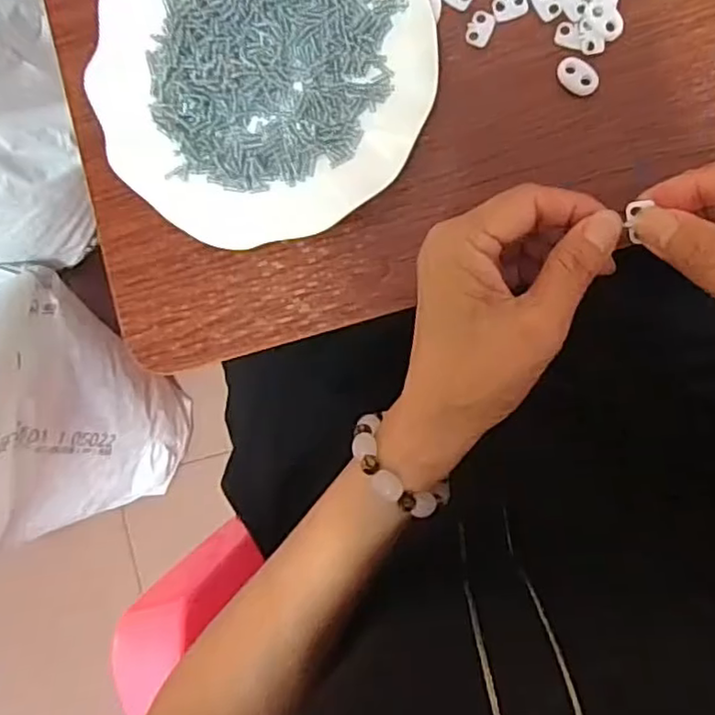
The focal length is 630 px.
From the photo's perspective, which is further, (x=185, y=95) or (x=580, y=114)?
(x=185, y=95)

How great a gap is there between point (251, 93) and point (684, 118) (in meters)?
0.233

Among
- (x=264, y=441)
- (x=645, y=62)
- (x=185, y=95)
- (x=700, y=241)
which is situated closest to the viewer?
(x=700, y=241)

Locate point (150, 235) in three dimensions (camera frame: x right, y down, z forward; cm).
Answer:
(-11.6, -7.2, 37.1)

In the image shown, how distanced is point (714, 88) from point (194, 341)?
12.36 inches

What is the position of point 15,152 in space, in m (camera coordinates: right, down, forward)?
(-0.339, -0.209, 0.660)

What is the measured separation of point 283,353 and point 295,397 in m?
0.034

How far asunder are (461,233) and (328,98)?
0.449ft

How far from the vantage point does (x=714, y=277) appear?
0.709 ft

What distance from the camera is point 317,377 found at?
19.13 inches

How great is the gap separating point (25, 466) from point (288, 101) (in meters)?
0.580

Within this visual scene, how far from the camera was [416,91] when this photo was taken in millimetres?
309

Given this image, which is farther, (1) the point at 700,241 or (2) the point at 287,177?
(2) the point at 287,177

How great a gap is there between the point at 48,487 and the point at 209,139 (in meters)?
0.576

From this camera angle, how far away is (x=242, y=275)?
1.197ft

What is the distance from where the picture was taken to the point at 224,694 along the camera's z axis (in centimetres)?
31.4

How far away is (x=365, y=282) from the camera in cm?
34.9

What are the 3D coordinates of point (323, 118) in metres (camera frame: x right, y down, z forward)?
(-0.018, -0.130, 0.333)

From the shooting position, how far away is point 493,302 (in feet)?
0.811

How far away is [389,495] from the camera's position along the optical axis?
0.270 meters

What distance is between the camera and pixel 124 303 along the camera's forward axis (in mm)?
375

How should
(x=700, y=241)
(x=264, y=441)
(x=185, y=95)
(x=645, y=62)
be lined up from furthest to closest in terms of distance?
1. (x=264, y=441)
2. (x=185, y=95)
3. (x=645, y=62)
4. (x=700, y=241)

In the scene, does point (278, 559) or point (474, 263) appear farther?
point (278, 559)
